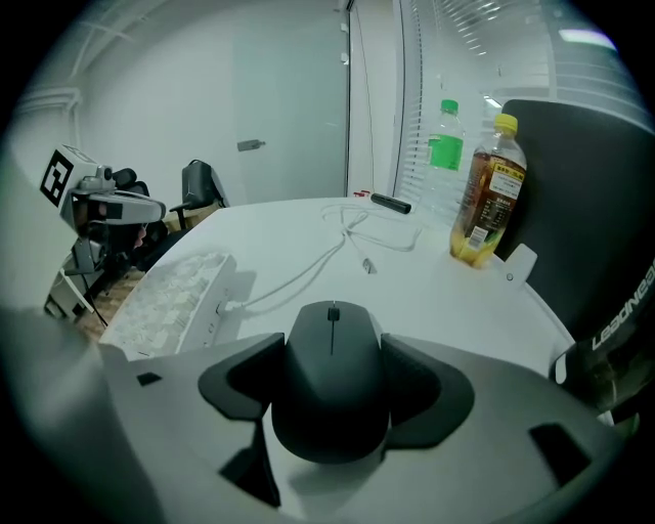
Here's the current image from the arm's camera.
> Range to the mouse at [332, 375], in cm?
The depth is 7.7 centimeters.
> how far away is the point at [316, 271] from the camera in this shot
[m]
Around 0.177 meters.
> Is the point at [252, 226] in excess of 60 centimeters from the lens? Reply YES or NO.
NO.
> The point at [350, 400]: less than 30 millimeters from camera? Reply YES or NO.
NO.
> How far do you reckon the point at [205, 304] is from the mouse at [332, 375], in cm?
Roughly 11.0 centimeters in a straight line.
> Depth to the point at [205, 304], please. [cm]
It's about 10.3 centimeters away.
